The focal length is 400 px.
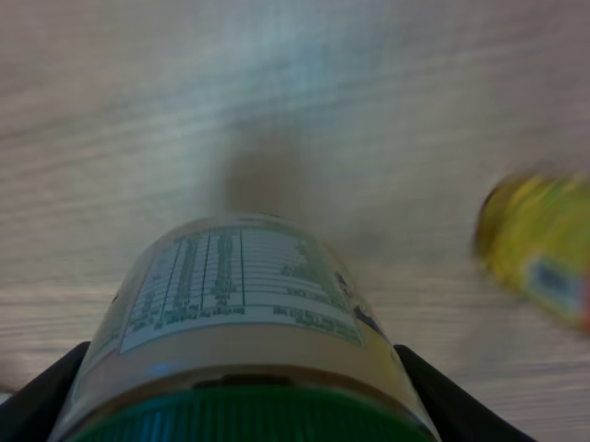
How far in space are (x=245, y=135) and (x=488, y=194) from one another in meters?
0.132

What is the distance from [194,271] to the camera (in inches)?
3.19

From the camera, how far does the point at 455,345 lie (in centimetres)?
23.8

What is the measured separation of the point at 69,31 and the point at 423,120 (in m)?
0.184

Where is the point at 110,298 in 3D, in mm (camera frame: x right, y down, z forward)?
(-106, 45, 218)

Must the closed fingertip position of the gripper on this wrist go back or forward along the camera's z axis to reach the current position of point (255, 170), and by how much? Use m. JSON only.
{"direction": "forward", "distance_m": 0.114}

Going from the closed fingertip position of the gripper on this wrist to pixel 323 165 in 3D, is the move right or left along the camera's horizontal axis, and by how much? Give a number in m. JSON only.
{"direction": "right", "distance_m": 0.024}

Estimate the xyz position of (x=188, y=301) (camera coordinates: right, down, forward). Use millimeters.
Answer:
(-20, 15, 73)

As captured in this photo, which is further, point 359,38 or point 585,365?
point 585,365

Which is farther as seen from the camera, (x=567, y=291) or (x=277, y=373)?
(x=567, y=291)

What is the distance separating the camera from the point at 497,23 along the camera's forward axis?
0.203 metres

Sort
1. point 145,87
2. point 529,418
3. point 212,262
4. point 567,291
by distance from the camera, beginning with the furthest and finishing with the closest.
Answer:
point 529,418 > point 145,87 > point 567,291 > point 212,262

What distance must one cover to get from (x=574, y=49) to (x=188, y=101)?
19.3cm

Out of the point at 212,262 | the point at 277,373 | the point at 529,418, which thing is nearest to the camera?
the point at 277,373

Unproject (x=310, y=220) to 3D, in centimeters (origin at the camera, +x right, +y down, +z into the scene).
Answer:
(0.8, 0.0, 21.7)

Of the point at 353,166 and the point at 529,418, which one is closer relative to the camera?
the point at 353,166

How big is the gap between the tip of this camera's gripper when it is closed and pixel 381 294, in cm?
14.6

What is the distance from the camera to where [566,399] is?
25.0 cm

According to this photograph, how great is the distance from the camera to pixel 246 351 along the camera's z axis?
62 mm

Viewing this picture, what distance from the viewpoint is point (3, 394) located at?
0.226 m

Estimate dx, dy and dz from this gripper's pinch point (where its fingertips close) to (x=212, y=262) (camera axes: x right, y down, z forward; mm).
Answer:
(-8, -26, -11)

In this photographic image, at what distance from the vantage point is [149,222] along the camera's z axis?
0.210m

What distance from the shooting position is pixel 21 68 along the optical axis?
18.9cm

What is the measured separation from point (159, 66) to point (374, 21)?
0.109 m

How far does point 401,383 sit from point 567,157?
20.1cm

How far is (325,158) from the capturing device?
0.690ft

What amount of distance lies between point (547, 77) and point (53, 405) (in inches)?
9.62
